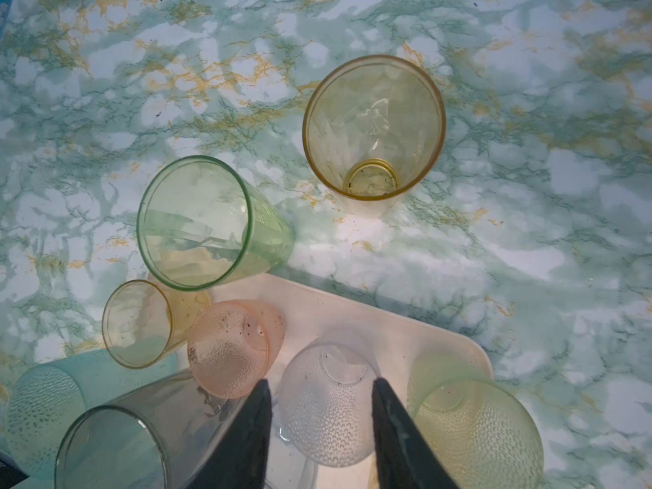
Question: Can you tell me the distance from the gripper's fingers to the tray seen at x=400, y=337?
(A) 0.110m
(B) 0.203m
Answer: B

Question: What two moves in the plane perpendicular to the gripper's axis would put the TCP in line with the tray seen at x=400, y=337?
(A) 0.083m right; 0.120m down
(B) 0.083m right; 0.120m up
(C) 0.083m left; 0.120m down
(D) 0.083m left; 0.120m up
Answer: A

